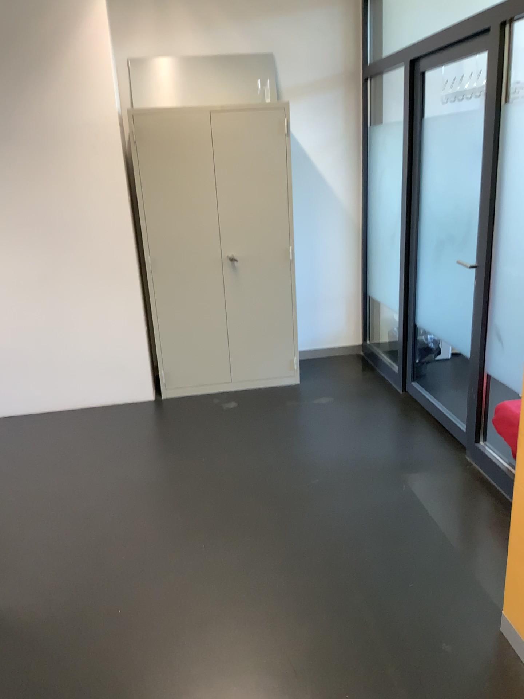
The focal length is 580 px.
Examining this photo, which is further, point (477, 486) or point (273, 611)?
point (477, 486)

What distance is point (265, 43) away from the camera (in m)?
4.02

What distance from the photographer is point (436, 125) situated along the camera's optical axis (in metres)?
4.09

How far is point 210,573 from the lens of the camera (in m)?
2.32

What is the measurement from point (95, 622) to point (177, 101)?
3.35 meters

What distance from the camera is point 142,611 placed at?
2.14 m

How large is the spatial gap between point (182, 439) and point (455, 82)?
260 centimetres

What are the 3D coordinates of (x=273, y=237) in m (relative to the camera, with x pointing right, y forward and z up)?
(0.08, 3.89, 0.70)

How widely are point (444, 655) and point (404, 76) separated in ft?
9.54

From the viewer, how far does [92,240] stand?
3.74m

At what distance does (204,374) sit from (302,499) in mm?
1558

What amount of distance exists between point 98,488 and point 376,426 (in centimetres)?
163

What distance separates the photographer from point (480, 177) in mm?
2652

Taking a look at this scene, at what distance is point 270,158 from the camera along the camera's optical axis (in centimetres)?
374

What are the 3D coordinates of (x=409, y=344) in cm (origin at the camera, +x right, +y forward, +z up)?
(104, 406, -2)

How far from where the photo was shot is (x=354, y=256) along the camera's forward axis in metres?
4.57

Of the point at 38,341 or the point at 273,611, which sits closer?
the point at 273,611

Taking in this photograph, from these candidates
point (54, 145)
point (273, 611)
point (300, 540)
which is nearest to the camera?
point (273, 611)

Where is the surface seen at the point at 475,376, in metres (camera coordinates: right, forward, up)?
(1.07, 2.90, -0.17)

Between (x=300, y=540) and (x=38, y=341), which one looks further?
(x=38, y=341)

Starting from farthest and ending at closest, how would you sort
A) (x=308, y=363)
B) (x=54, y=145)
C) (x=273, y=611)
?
(x=308, y=363)
(x=54, y=145)
(x=273, y=611)

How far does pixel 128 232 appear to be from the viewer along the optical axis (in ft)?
12.4

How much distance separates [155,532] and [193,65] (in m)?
3.12
